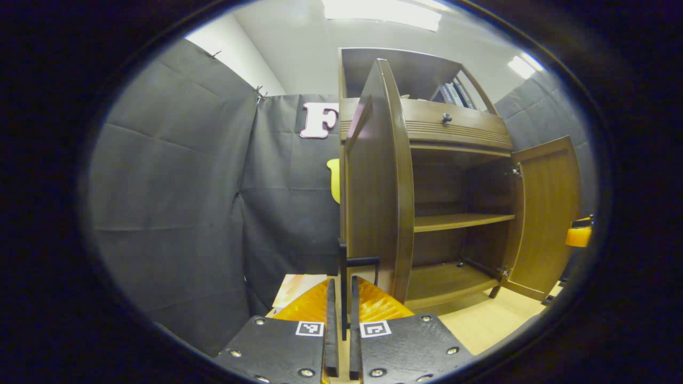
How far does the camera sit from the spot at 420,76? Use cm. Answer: 63.2 centimetres
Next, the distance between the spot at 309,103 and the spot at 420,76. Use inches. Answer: 32.3 inches
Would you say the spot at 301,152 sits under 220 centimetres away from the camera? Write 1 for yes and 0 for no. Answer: 1
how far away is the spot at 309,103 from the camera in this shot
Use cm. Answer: 111.0 centimetres
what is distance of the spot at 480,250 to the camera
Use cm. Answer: 51.9 centimetres
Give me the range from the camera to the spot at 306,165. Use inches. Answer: 39.8 inches
